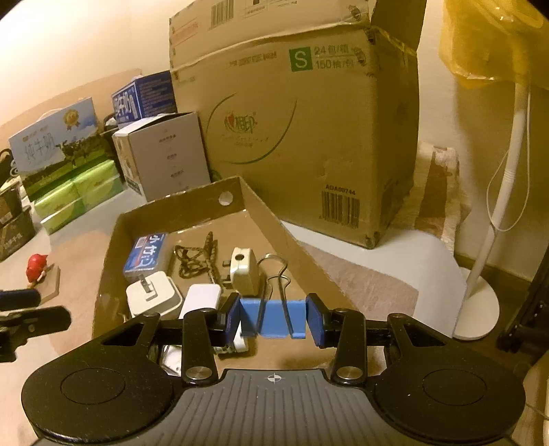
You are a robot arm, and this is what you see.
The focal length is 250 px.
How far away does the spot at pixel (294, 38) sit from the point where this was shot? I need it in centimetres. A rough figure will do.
It's about 22 centimetres away.
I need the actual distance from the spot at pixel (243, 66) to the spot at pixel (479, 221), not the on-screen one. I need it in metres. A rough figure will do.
Straight line: 0.88 metres.
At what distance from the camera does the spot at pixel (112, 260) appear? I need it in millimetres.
Around 279 millimetres.
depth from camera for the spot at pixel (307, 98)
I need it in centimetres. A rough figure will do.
The camera is 26 centimetres from the spot at pixel (307, 98).
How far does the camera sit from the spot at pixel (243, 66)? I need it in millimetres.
Roughly 287 millimetres from the viewpoint.
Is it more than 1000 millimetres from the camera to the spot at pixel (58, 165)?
no
